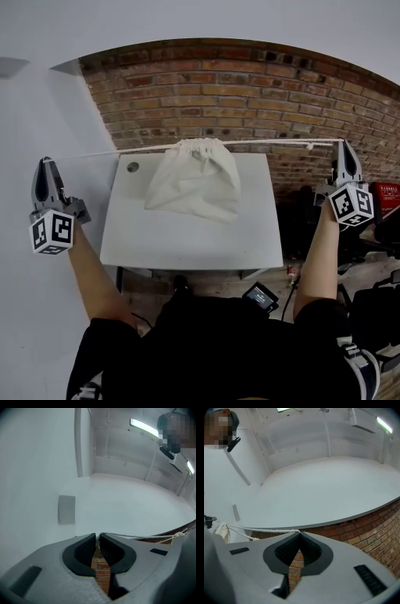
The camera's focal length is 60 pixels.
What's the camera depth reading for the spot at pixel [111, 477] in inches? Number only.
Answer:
54.2
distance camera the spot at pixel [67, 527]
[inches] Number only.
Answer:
16.1
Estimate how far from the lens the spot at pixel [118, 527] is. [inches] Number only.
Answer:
19.0
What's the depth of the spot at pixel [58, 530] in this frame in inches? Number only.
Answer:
14.8
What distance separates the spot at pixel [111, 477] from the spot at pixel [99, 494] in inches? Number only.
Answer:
34.8
